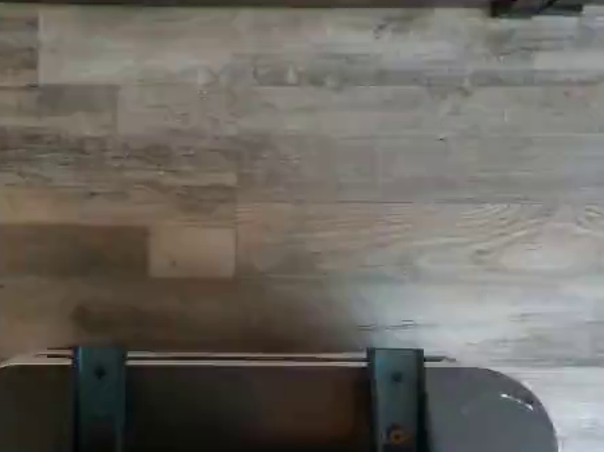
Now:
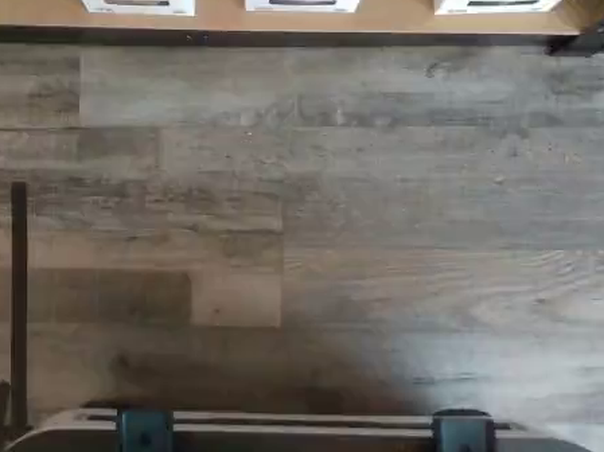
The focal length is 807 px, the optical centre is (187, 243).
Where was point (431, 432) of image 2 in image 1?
[366, 363]
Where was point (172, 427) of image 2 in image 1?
[126, 361]
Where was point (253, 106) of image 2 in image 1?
[209, 66]
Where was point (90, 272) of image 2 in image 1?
[50, 227]
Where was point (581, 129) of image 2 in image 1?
[520, 89]
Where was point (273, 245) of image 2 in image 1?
[228, 200]
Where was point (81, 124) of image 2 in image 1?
[40, 82]
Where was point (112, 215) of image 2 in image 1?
[71, 172]
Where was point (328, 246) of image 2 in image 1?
[280, 201]
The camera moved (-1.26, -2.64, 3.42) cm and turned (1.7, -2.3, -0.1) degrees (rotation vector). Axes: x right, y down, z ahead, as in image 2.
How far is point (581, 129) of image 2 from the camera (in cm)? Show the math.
In image 1: (520, 89)
Lens distortion: small
With the camera's turn undone = (520, 89) rotated by (-1.7, 2.3, 0.1) degrees = (557, 112)
Shift in x = 557 - 581 = -24 px
Pixels from centre = 557 - 187 = 370 px
Depth = (focal length * move right - pixels from centre * move ahead) / shift = (807 * (-1.26) - 370 * 3.42) / (-24) = (-1016.82 - 1265.4) / (-24) = -2282.22 / (-24) = 95.1 cm
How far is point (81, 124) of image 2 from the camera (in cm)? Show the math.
In image 1: (40, 82)
Lens distortion: small
With the camera's turn undone = (40, 82) rotated by (-1.7, 2.3, 0.1) degrees = (74, 107)
Shift in y = 107 - 124 = -17 px
Pixels from centre = 107 - 243 = -136 px
Depth = (focal length * move down - pixels from centre * move ahead) / shift = (807 * (-2.64) - (-136) * 3.42) / (-17) = (-2130.48 - (-465.12)) / (-17) = -1665.36 / (-17) = 98.0 cm
